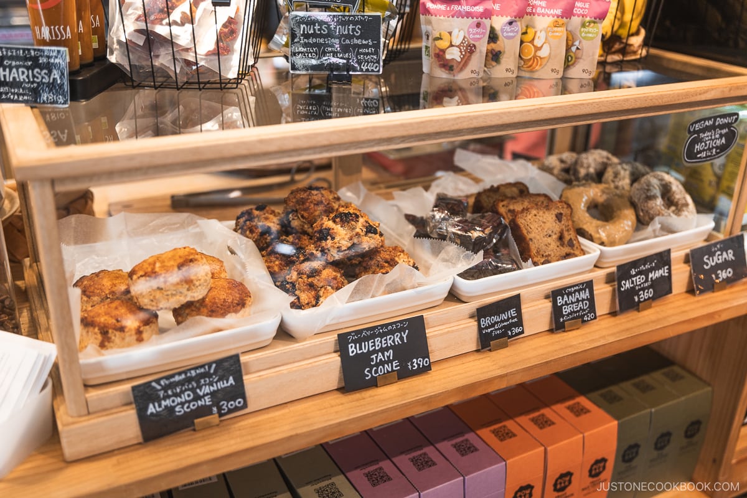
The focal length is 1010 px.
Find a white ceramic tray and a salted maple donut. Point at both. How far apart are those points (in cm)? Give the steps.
White ceramic tray: at (179, 352), depth ≈ 87.3 cm
Salted maple donut: at (606, 210), depth ≈ 116.5 cm
Offset in the image plane ≈ 45.8 cm
Depth offset = 116.5 - 87.3 = 29.2 cm
Total distance = √(offset in the image plane² + depth offset²) = √(45.8² + 29.2²) = 54.3 cm
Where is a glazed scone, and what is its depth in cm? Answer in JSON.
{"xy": [169, 278], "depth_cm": 88.3}
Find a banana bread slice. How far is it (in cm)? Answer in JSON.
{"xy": [545, 233], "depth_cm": 106.9}
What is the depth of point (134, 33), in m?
0.95
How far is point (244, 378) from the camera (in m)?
0.90
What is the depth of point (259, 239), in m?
1.03
